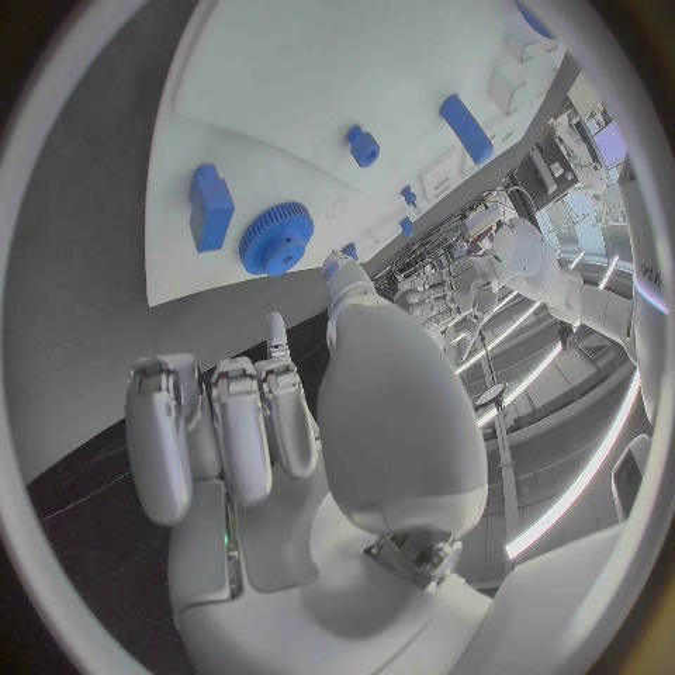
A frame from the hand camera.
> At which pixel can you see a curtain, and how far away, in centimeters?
The camera can't see the curtain from here.
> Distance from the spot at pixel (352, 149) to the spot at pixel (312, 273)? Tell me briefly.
Estimated: 22.2 cm.
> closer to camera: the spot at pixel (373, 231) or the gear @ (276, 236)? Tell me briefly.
The gear @ (276, 236) is closest.
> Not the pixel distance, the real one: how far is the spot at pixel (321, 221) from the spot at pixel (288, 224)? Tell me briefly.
Somewhere around 5.3 cm.
